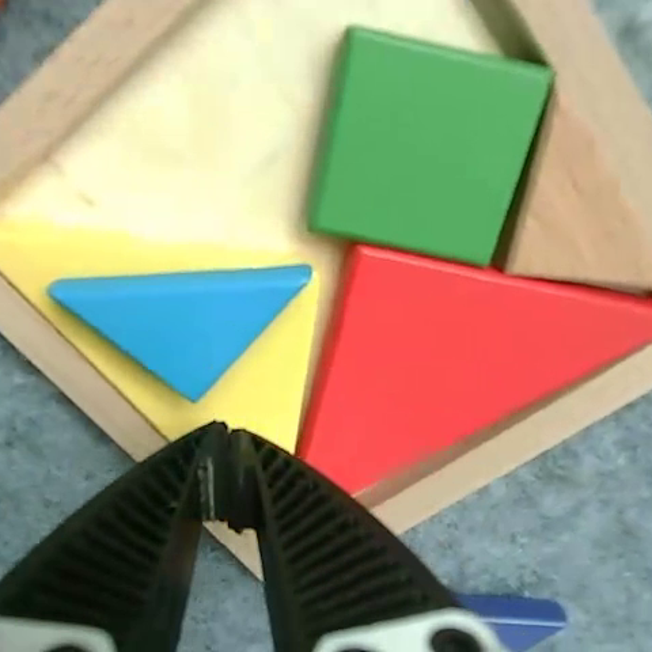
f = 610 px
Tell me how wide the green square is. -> 0.036m
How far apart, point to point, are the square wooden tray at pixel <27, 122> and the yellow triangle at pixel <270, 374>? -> 0.064m
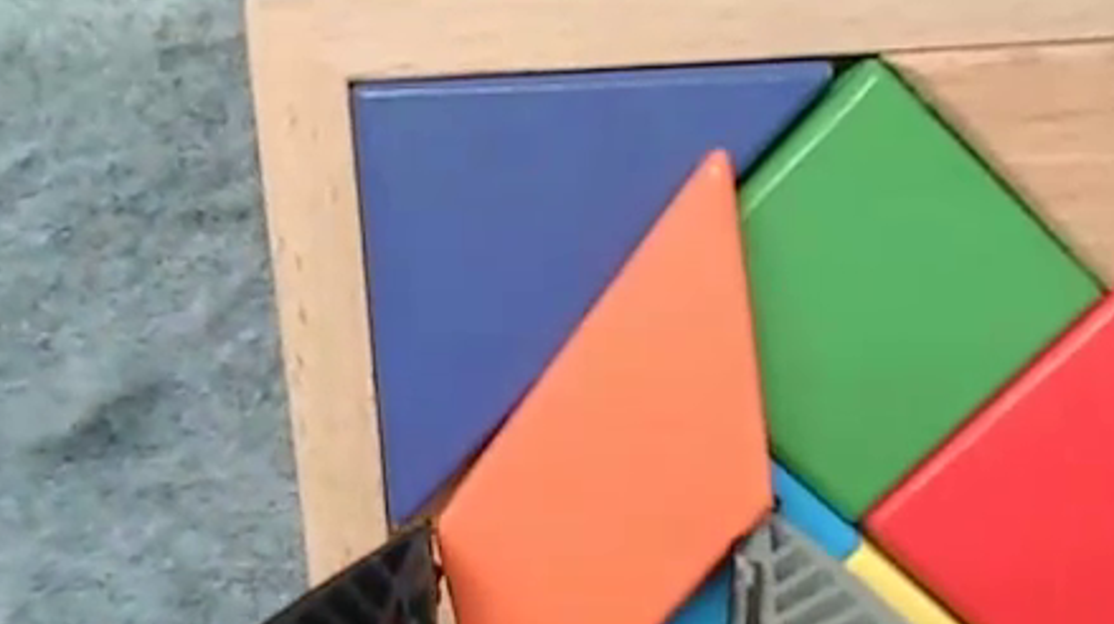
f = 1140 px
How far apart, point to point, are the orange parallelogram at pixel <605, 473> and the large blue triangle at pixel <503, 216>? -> 0.028m
